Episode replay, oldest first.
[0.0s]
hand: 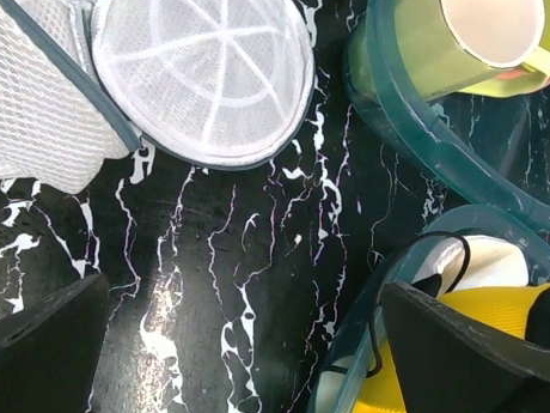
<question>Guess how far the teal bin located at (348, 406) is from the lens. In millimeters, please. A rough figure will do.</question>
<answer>~256 mm</answer>
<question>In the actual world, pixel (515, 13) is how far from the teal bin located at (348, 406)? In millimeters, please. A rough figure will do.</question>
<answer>~250 mm</answer>
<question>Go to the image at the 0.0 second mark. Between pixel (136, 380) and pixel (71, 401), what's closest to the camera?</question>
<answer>pixel (71, 401)</answer>
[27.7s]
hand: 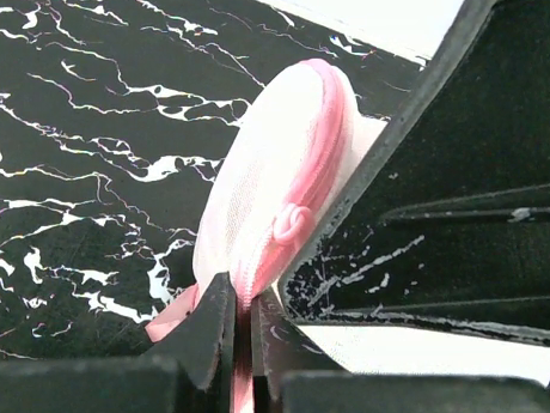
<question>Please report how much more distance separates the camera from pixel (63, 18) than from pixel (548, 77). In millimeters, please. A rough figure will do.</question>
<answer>~277 mm</answer>
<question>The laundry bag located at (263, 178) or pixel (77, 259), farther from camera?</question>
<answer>pixel (77, 259)</answer>
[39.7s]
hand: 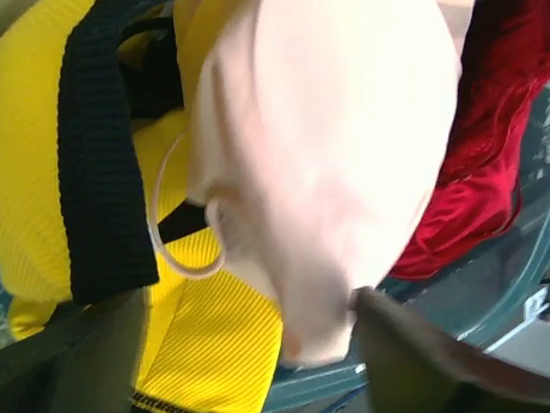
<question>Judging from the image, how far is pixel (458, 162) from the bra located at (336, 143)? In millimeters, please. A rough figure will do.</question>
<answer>~132 mm</answer>
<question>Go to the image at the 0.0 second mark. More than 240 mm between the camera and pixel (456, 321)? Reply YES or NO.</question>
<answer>NO</answer>
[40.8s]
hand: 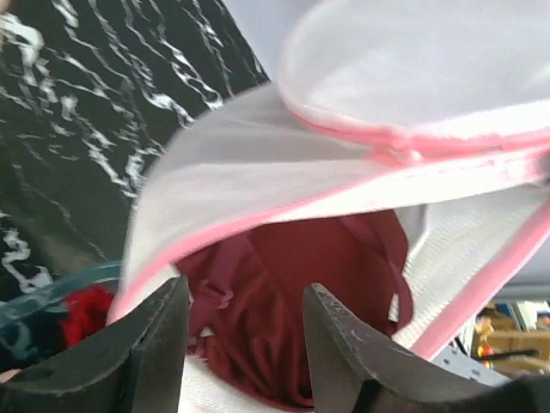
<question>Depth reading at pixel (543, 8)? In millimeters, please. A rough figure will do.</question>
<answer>~205 mm</answer>
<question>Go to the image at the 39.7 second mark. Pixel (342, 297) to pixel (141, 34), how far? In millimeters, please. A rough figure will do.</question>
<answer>~113 mm</answer>
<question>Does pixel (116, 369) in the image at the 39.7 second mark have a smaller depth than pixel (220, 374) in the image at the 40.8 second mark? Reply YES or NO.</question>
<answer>YES</answer>
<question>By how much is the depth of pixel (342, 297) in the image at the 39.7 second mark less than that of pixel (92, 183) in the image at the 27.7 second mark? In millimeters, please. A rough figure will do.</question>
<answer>174 mm</answer>
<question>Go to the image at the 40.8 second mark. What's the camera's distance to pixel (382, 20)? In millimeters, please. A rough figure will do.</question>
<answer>~226 mm</answer>
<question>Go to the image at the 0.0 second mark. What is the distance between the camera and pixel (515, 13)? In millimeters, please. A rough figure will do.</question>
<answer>~288 mm</answer>
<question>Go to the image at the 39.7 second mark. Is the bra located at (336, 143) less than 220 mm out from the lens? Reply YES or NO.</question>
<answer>YES</answer>
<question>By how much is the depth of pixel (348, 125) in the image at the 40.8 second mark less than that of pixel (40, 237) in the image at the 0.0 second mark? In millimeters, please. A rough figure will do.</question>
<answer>83 mm</answer>
